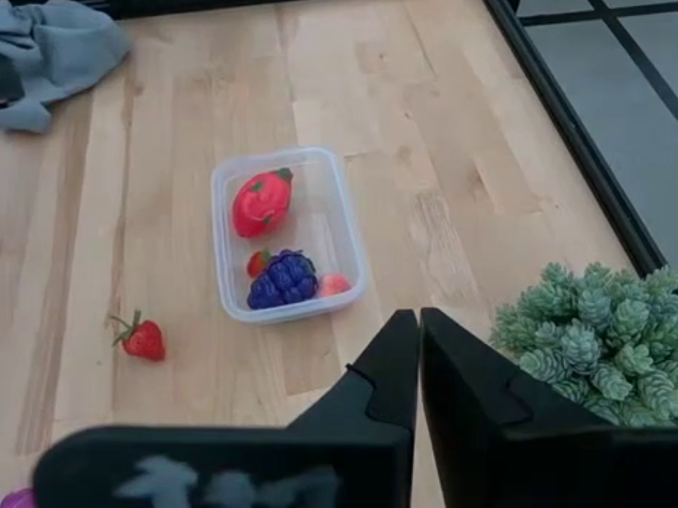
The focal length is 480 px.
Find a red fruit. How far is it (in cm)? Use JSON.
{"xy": [261, 199], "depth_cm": 44.1}
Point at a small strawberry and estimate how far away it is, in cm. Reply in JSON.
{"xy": [141, 337], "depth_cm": 38.9}
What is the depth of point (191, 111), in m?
0.56
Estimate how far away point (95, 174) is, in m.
0.51
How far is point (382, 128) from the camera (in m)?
0.55
